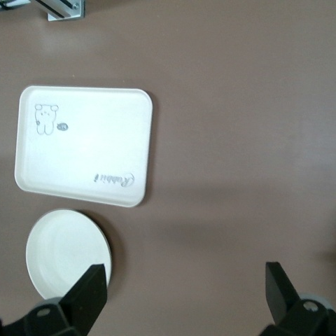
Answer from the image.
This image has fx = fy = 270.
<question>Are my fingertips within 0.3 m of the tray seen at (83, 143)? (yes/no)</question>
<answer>no</answer>
